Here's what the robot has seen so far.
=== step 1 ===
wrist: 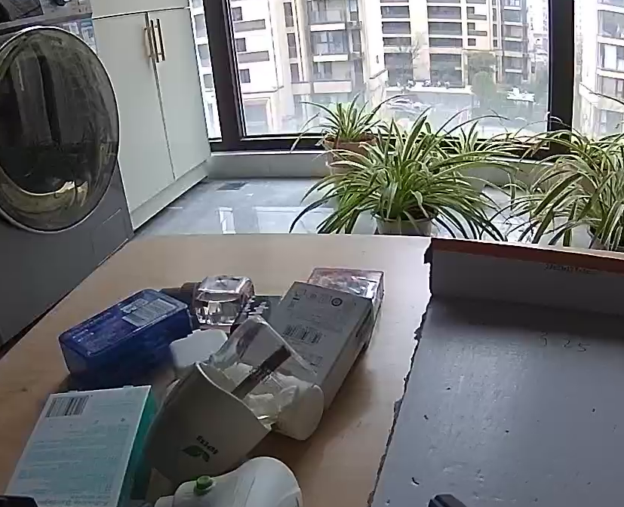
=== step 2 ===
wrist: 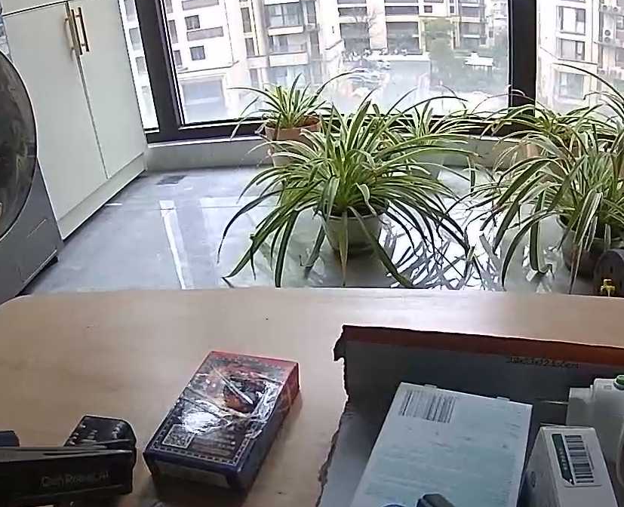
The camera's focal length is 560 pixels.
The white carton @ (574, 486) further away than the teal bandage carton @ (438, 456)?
No
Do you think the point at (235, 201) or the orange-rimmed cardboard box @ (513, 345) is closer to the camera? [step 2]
The orange-rimmed cardboard box @ (513, 345) is the nearer one.
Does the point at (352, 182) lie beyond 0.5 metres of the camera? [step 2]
Yes
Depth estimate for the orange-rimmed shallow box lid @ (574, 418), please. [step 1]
It's roughly 0.295 metres from the lens.
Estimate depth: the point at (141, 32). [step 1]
1.599 metres, roughly.
